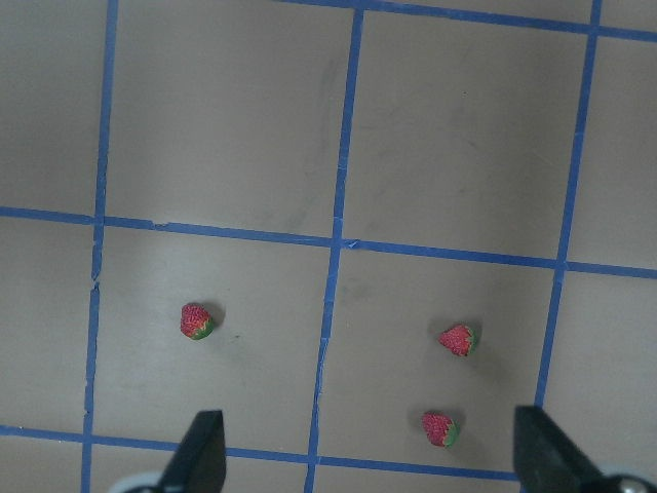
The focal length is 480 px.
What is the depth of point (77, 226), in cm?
48.8
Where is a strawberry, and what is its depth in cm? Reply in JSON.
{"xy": [197, 324], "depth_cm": 47.3}
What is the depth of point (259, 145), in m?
0.48
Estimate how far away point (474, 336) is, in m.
0.51
